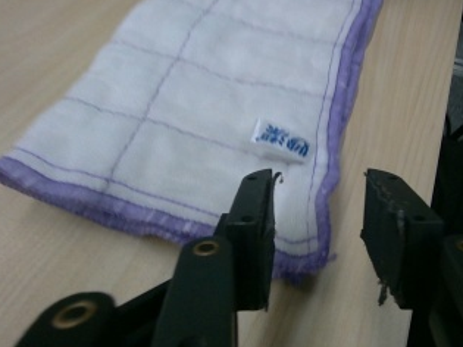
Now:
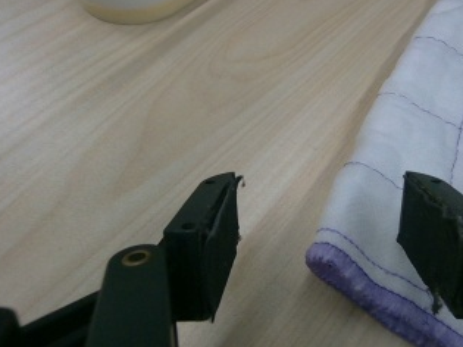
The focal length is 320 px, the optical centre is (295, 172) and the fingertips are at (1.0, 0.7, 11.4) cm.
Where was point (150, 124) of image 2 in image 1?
out of view
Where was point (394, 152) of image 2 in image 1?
[103, 84]
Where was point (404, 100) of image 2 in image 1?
[122, 44]
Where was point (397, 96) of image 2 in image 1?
[116, 41]
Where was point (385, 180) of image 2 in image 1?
[87, 106]
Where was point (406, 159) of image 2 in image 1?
[113, 87]
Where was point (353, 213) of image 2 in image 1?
[43, 135]
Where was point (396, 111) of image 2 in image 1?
[110, 53]
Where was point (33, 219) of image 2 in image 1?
out of view
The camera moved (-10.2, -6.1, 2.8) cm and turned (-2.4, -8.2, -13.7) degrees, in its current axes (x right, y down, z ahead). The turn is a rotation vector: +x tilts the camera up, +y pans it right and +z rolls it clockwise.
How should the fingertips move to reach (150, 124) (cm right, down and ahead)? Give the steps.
In image 1: out of view, so can't triangulate
Estimated depth ≈ 14.7 cm
Right of the camera = (x - centre x) · depth / focal length = (150 - 295) · 14.7 / 320 = -6.7 cm
Down from the camera = (y - centre y) · depth / focal length = (124 - 172) · 14.7 / 320 = -2.2 cm
Offset = (right, down, depth) - fingertips = (-6.7, -2.2, 14.7) - (1.0, 0.7, 11.4) = (-7.7, -2.9, 3.3) cm
Would closing now pinch that exact spot? no
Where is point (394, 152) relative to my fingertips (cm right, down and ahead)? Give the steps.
In image 1: (103, 84)
Lens distortion: small
Without the rotation = (103, 84) rotated by (2.4, 8.2, 13.7) degrees = (184, 40)
Disparity in x = 184 - 394 = -210 px
Pixels from centre = 184 - 295 = -111 px
Depth = (focal length · move right - pixels from centre · move ahead) / disparity = (320 · (-10.2) - (-111) · 2.8) / (-210) = (-3264 - (-310.8)) / (-210) = -2953.2 / (-210) = 14.1 cm
Right of the camera = (x - centre x) · depth / focal length = (394 - 295) · 14.1 / 320 = 4.4 cm
Down from the camera = (y - centre y) · depth / focal length = (152 - 172) · 14.1 / 320 = -0.9 cm
Offset = (right, down, depth) - fingertips = (4.4, -0.9, 14.1) - (1.0, 0.7, 11.4) = (3.4, -1.6, 2.7) cm
Would closing now pinch that exact spot? no
